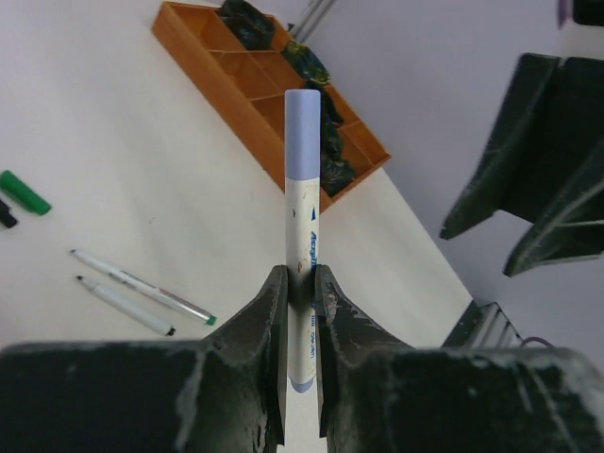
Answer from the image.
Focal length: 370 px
### Hey, which is nearer the camera, the small green cap at (11, 184) or the thin white pen barrel at (303, 103)?
Between the thin white pen barrel at (303, 103) and the small green cap at (11, 184), the nearer to the camera turns out to be the thin white pen barrel.

### What's the length of the vector from the thin white pen barrel at (303, 103) to the small green cap at (11, 184) (mm)?
A string stretched from the thin white pen barrel at (303, 103) to the small green cap at (11, 184) would measure 277 millimetres.

### How wide does the thin white pen barrel at (303, 103) measure (mm)?
The width across the thin white pen barrel at (303, 103) works out to 12 millimetres.

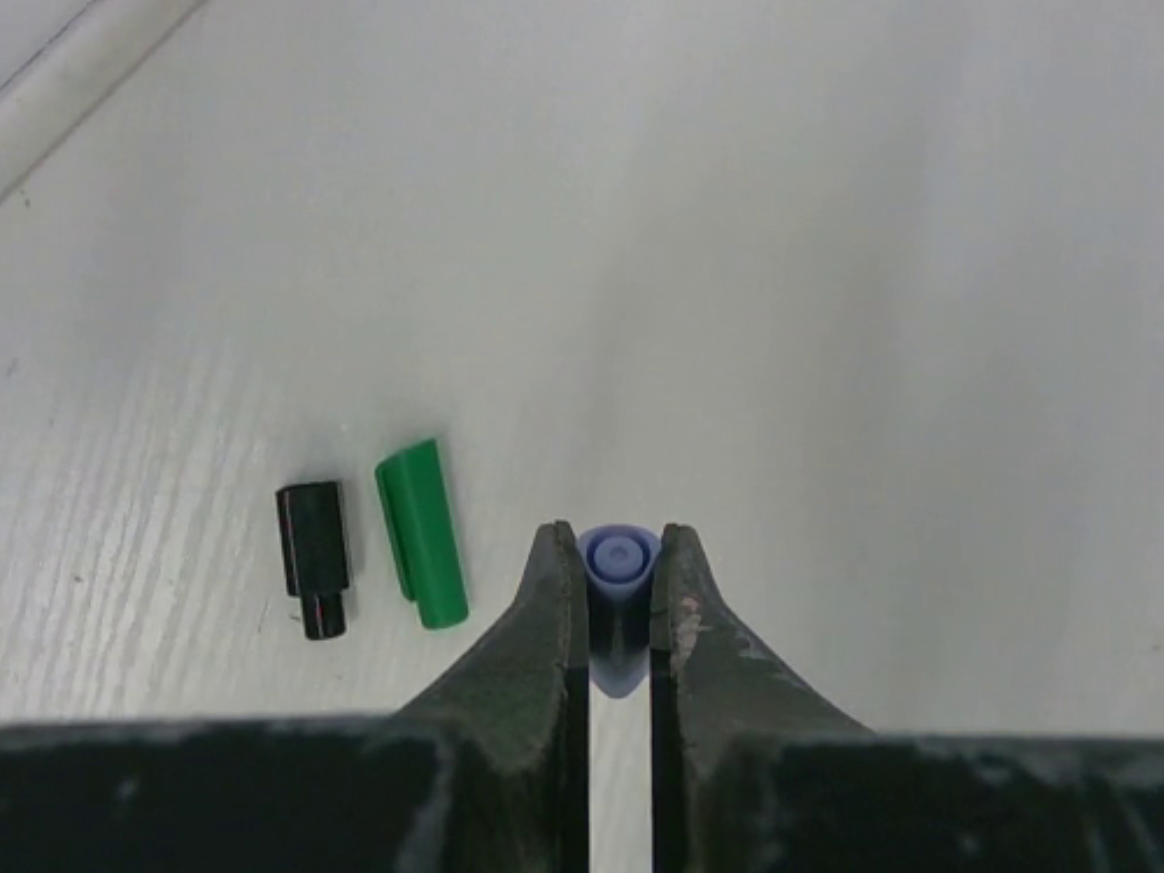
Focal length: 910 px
### What's the length of the vector from the black cap at (313, 536) to the small green cap at (410, 478) (mm)?
A string stretched from the black cap at (313, 536) to the small green cap at (410, 478) would measure 24 millimetres.

### How wide does the small green cap at (410, 478) measure (mm)?
The width across the small green cap at (410, 478) works out to 14 millimetres.

